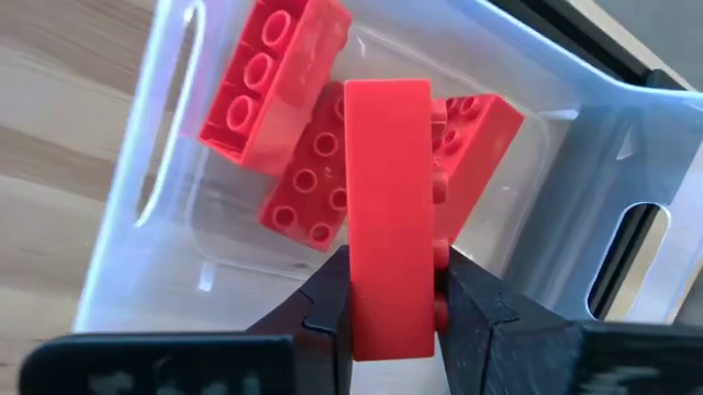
- camera range to the red brick near [387, 209]: 81 mm
- the surface at [555, 90] distance from lens: 176 mm
- range to the surface at [213, 15]: 142 mm
- deeper of the surface at [565, 214] and the surface at [166, 233]: The surface at [565, 214]
- depth reading for the surface at [149, 313]: 161 mm
- farther from lens, the surface at [294, 60] or the surface at [387, 153]: The surface at [294, 60]
- spatial distance the surface at [555, 90] to the red brick near [387, 209]: 143 mm
